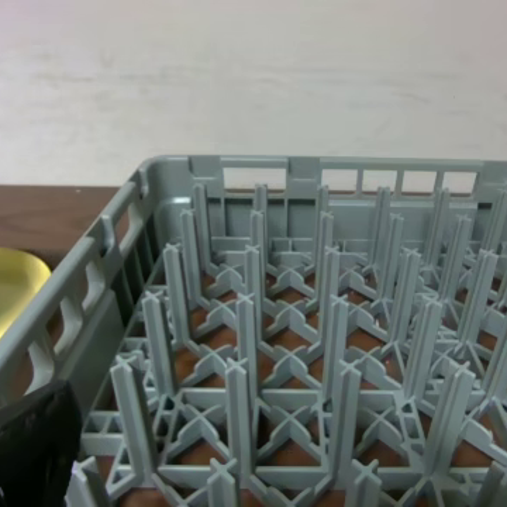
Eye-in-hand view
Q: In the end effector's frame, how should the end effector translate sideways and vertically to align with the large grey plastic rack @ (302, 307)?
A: Move the gripper 0.3 cm to the right and 12.4 cm down.
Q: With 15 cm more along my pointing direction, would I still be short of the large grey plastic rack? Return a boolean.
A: true
